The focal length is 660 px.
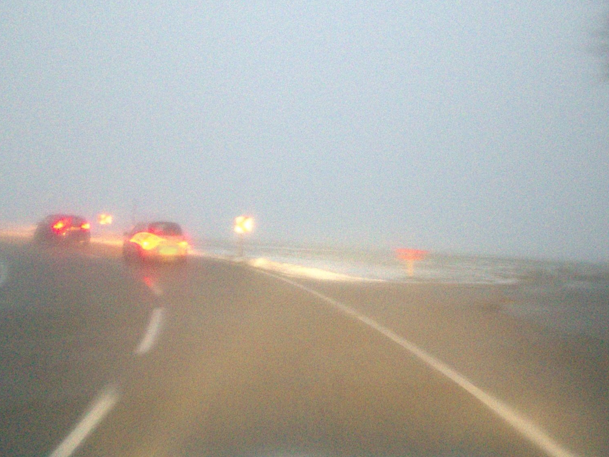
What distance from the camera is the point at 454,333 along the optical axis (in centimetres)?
926

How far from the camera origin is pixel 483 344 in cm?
847

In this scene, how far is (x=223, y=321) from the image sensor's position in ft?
35.1

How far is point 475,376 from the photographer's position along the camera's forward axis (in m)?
6.77

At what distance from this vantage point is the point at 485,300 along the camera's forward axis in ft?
42.5

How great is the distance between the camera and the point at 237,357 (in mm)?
7805

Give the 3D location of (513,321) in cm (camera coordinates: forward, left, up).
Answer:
(1035, -333, -142)

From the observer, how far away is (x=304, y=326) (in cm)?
1005

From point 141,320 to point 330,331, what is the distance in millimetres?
3227

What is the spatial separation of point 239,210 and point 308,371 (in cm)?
1821

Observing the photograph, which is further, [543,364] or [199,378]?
[543,364]

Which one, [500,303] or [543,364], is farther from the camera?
[500,303]

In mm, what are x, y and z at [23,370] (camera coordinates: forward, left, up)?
(7226, 3030, -1458)

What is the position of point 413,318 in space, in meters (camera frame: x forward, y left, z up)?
(10.75, -1.80, -1.41)

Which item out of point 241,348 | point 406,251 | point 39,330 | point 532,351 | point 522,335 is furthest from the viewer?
point 406,251

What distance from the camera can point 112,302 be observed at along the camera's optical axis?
12953 millimetres

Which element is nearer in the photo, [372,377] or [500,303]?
[372,377]

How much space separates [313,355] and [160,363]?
1768 millimetres

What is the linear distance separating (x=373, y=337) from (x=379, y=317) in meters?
1.76

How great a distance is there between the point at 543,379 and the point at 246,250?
19.0 m

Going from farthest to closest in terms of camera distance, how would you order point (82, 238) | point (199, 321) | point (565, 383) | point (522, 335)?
point (82, 238), point (199, 321), point (522, 335), point (565, 383)

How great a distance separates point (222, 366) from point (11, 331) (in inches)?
165

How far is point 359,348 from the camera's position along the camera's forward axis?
8.28 m
